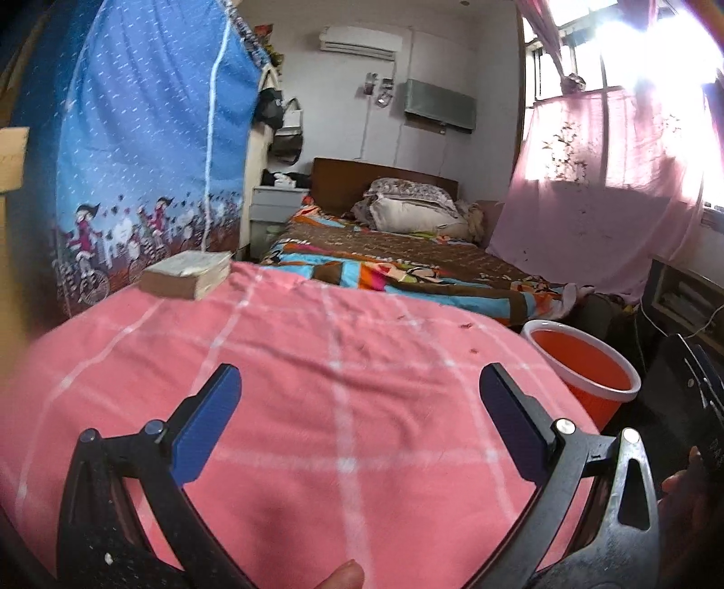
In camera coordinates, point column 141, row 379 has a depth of 15 centimetres.
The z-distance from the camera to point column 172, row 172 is 76 centimetres.
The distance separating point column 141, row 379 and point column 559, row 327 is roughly 68 centimetres.
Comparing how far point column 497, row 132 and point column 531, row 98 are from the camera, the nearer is point column 531, row 98.
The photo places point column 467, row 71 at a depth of 213 centimetres.
